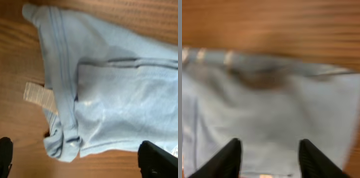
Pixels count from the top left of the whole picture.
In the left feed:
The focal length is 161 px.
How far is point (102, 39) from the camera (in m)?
0.165
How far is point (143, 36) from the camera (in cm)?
16.5
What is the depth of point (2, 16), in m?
0.149
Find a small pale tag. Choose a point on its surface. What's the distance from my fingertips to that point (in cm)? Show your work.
Where the fingertips would meet: pixel (75, 146), depth ≈ 9.5 cm
Small pale tag: pixel (39, 94), depth ≈ 19.8 cm
Ahead = object depth − fingertip depth = 19.8 − 9.5 = 10.3 cm
Right of the fingertips ≈ -4.5 cm
Down from the fingertips ≈ -2.8 cm
Total distance = √(ahead² + right² + down²) = √(10.3² + (-4.5)² + (-2.8)²) = 11.6 cm
